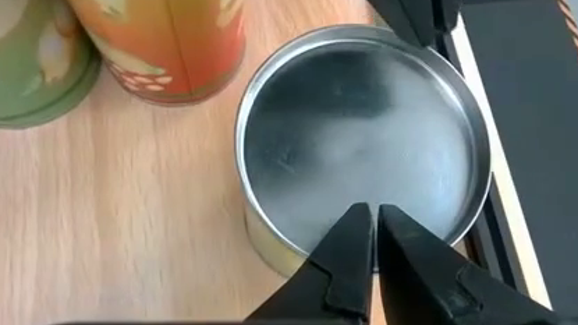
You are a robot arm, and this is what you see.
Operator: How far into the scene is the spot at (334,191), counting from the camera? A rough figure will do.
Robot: 13 cm
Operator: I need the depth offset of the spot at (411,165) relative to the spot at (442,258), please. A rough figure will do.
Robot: 5 cm
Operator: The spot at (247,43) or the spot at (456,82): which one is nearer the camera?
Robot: the spot at (456,82)
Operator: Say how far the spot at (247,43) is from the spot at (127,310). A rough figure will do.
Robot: 14 cm
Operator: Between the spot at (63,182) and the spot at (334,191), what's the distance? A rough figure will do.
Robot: 14 cm
